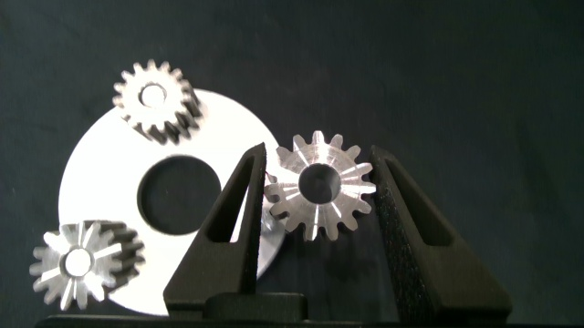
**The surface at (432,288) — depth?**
6.7 cm.

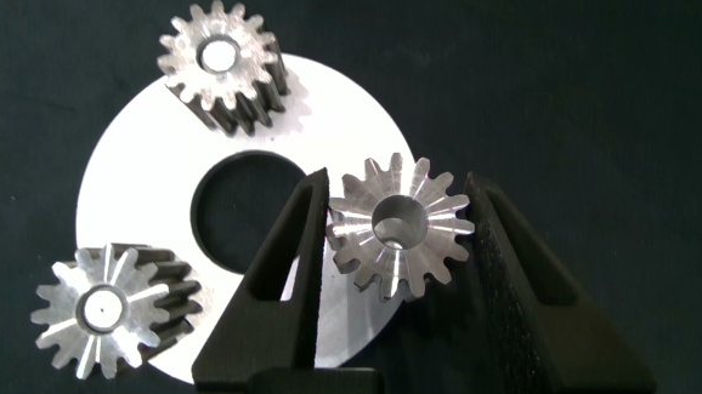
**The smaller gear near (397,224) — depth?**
11.8 cm.

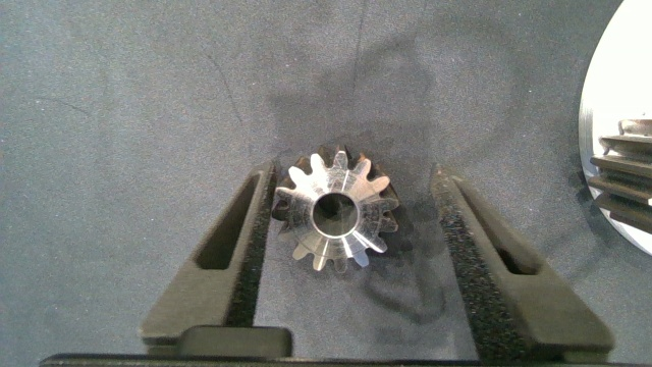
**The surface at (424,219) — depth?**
13.6 cm.

